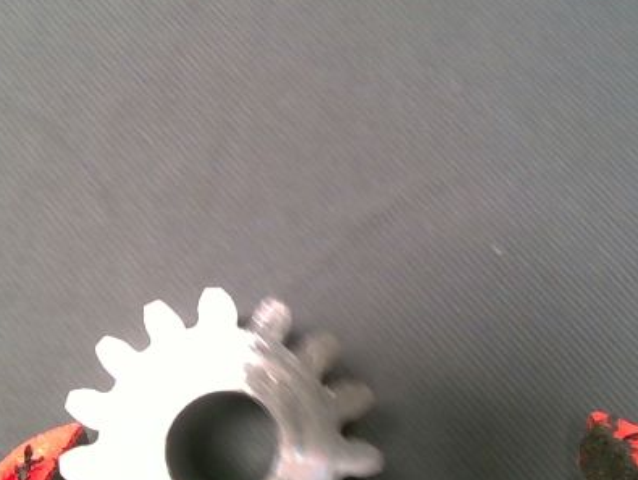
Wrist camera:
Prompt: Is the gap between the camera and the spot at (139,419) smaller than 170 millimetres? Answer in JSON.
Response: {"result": true}

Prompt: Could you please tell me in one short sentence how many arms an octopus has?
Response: An octopus has eight arms.

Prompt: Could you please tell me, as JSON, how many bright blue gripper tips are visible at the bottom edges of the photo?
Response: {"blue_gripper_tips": 0, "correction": "The two tips visible at the bottom edges are red with dark patches, not bright blue."}

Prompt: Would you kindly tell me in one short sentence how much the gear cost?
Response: I'm sorry, but the photo can't show how much the gear cost.

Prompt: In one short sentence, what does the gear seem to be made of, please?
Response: The gear seems to be made of metal.

